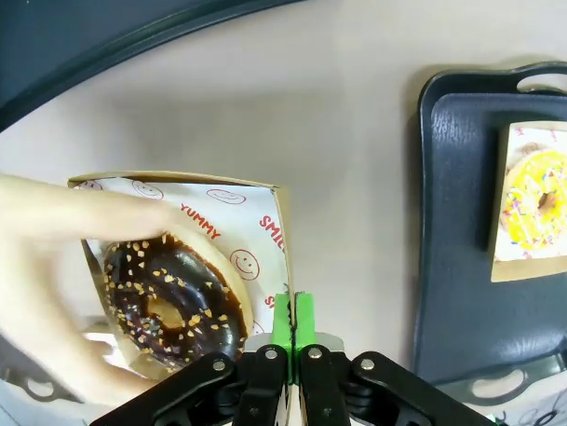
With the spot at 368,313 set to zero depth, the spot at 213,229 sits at -184 millimetres.
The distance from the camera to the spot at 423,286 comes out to 301 millimetres.
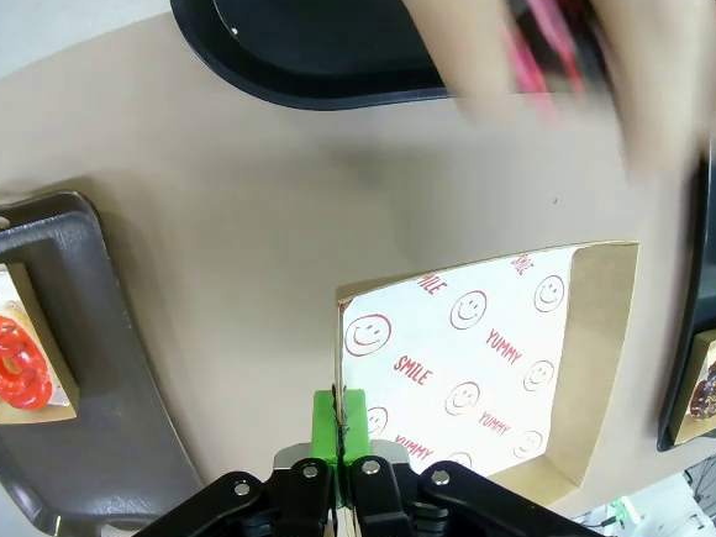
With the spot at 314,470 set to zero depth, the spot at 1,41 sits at 137 millimetres.
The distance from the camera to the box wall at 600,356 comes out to 186 millimetres.
